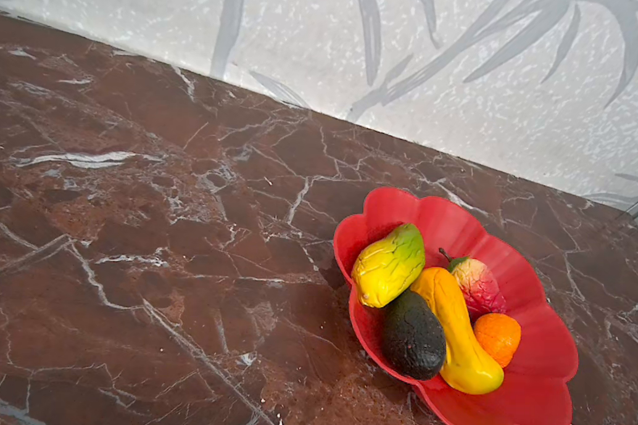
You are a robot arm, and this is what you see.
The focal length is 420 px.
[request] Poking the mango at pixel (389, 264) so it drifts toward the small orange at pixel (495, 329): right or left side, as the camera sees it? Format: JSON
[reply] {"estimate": "left"}
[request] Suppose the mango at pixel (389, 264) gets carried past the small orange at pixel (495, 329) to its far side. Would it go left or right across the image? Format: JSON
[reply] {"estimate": "right"}
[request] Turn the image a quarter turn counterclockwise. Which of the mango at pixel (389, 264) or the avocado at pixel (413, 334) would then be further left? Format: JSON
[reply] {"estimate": "the mango"}
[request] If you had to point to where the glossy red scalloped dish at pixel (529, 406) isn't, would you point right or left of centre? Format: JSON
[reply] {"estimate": "left"}
